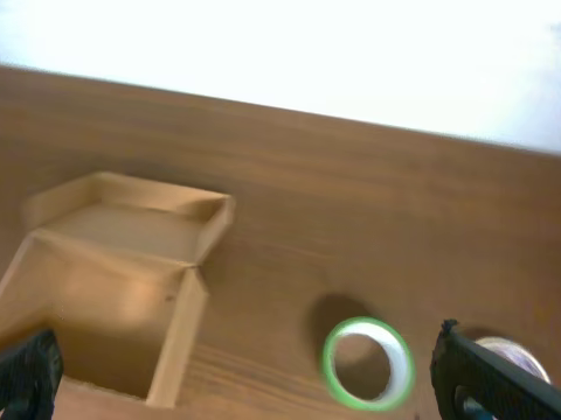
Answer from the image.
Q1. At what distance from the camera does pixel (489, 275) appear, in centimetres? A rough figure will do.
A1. 50

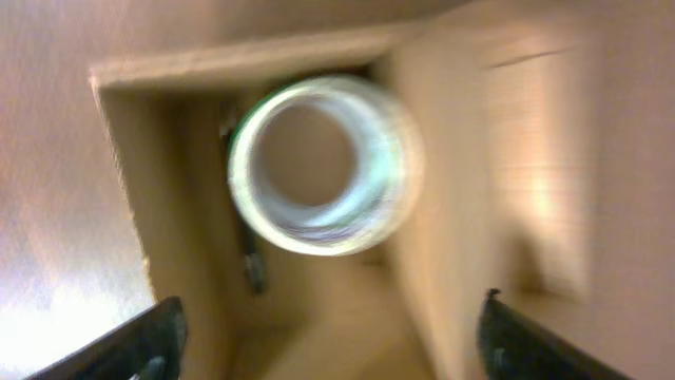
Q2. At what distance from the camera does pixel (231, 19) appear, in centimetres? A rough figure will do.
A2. 23

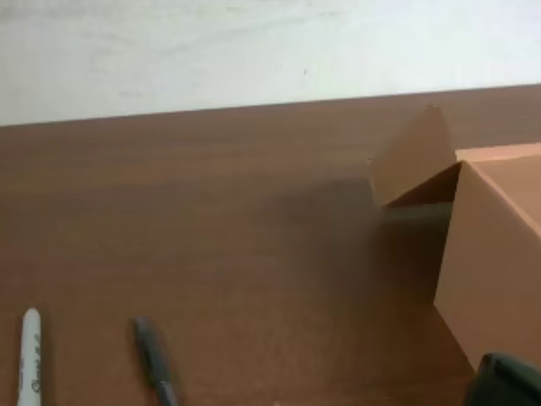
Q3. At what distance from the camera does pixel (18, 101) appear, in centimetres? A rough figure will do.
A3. 58

